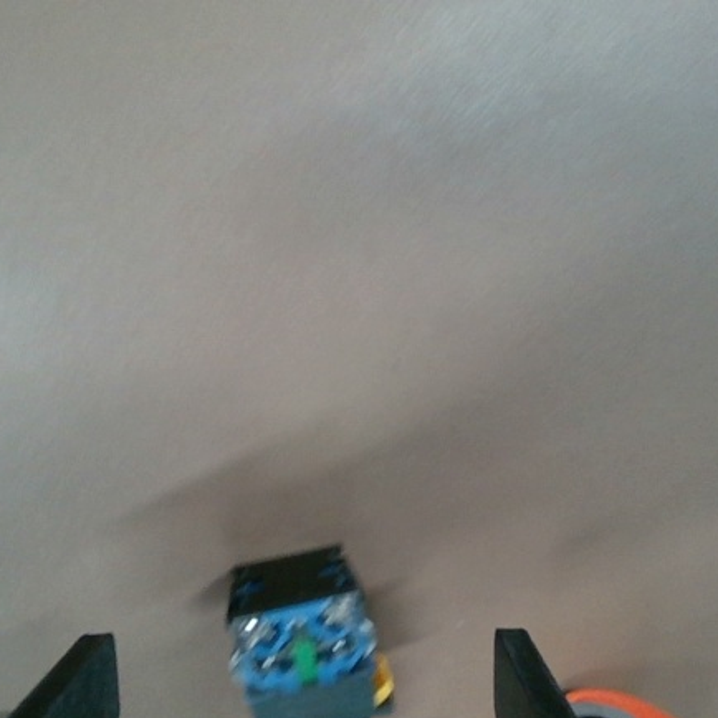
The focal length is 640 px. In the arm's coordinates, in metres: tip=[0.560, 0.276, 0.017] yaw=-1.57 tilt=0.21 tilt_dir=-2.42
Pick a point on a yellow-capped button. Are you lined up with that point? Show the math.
Yellow-capped button: pixel (306, 649)
Going straight down, the gripper lands at: (309, 646)
Offset right in the picture: about -0.001 m
Offset up in the picture: about 0.002 m
Picture right, in the arm's axes = (cos(yaw), sin(yaw)) = (cos(-1.57), sin(-1.57)) = (0.001, -1.000)
Picture up, in the arm's axes = (-sin(yaw), cos(yaw)) = (1.000, 0.001)
Move = offset right * picture right + offset up * picture up = -0.001 * (0.001, -1.000) + 0.002 * (1.000, 0.001) = (0.002, 0.001) m
Goal = tip + move = (0.560, 0.276) + (0.002, 0.001) = (0.562, 0.277) m
Distance to move = sqrt(0.002^2 + 0.001^2) = 0.002 m
Lined up (within 0.02 m)? 0.002 < 0.02, so yes
